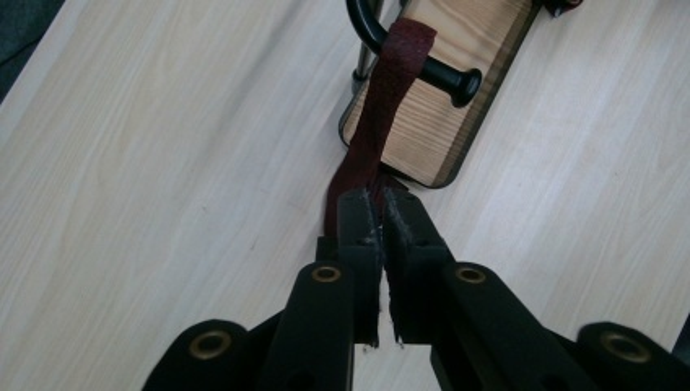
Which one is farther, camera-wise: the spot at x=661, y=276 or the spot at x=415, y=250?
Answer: The spot at x=661, y=276.
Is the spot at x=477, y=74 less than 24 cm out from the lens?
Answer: Yes.
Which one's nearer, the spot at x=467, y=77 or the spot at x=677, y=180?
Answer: The spot at x=467, y=77.
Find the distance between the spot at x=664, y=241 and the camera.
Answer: 29.4 cm.
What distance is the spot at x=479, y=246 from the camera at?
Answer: 29.5 cm.
